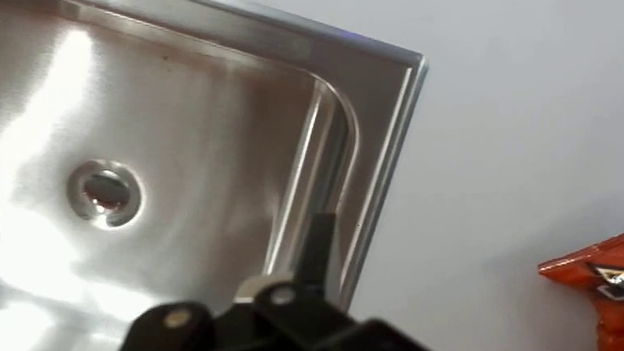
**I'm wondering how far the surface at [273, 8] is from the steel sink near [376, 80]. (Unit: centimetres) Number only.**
8.3

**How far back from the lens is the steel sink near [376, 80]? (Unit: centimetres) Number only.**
40.4

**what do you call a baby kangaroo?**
a joey

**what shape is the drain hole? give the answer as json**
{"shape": "round"}

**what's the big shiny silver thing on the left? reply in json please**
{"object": "sink"}

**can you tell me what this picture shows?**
a shiny metal sink on a pale surface, with part of a black gripper at the bottom and a bit of something shiny and orange-red at the right edge.

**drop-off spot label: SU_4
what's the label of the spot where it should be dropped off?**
the drop-off spot is labelled SU_4.

